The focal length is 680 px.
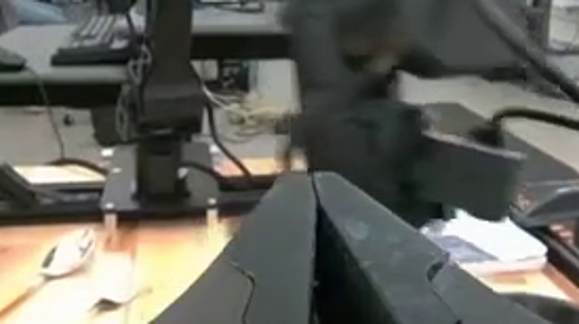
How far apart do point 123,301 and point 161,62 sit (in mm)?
229

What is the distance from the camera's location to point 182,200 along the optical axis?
29.28 inches

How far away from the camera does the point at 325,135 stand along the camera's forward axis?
13.73 inches

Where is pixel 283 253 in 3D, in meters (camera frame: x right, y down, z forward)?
(-0.001, 0.010, 0.076)

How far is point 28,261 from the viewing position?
0.645 metres

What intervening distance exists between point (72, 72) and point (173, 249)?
54.3 centimetres

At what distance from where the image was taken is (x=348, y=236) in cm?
8.7

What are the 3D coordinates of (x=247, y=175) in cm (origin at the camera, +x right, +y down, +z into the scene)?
(-5.2, 1.5, 81.8)

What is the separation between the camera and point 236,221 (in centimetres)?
74.6

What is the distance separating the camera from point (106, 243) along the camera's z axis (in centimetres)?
68.3

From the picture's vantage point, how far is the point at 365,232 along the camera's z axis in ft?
0.281

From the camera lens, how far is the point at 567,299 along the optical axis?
58.0 centimetres

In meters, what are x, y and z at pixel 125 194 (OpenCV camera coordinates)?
(-0.181, 0.035, 0.748)

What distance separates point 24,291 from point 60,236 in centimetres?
10.4

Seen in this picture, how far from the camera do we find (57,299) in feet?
1.933

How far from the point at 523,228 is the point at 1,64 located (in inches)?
34.03
